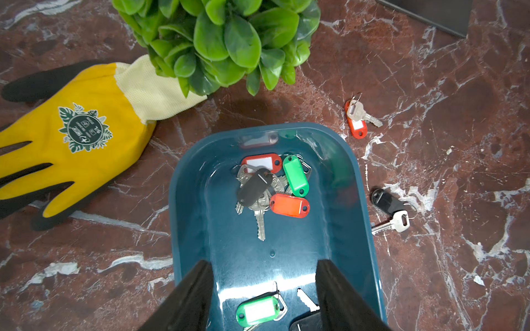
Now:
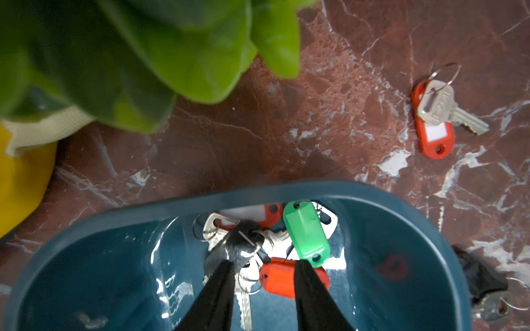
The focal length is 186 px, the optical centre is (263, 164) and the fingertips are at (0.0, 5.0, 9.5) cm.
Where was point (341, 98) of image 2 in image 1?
[310, 107]
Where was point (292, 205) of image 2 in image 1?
[287, 158]
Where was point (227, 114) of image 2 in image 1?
[251, 112]
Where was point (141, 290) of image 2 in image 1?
[200, 208]
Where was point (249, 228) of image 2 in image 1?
[264, 172]
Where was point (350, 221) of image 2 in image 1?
[318, 168]
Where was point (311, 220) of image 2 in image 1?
[298, 167]
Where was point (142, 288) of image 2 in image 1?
[200, 208]
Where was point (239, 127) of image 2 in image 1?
[257, 120]
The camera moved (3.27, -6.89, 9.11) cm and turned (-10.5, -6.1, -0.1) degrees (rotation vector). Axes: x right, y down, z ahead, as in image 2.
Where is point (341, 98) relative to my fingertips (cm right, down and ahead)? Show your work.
Match in image 1: (310, 107)
Lens distortion: small, but non-square pixels can throw off triangulation
Depth ≈ 12.2 cm
Right of the camera ≈ 5.1 cm
Down from the camera ≈ -4.1 cm
Offset = (right, down, depth) − fingertips = (5.1, -4.1, 12.2) − (0.0, 5.0, 9.5) = (5.1, -9.1, 2.7) cm
Is that point where the fingertips would close? no
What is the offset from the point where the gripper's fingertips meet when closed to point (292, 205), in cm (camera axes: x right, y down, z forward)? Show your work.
Match in image 1: (287, 158)
Lens distortion: small
Corrected for the turn = (287, 158) rotated by (10.5, 6.1, 0.1) degrees = (308, 123)
Disparity in y = 123 − 205 = -82 px
Pixels from centre = 123 − 164 = -41 px
Depth = (focal length × move down − pixels from centre × move ahead) / disparity = (186 × (-6.89) − (-41) × 9.11) / (-82) = (-1281.54 − (-373.51)) / (-82) = -908.03 / (-82) = 11.1 cm
Right of the camera = (x − centre x) × depth / focal length = (292 − 263) × 11.1 / 186 = 1.7 cm
Down from the camera = (y − centre y) × depth / focal length = (205 − 164) × 11.1 / 186 = 2.4 cm
Offset = (right, down, depth) − fingertips = (1.7, 2.4, 11.1) − (0.0, 5.0, 9.5) = (1.7, -2.6, 1.6) cm
Is that point where the fingertips would close? no
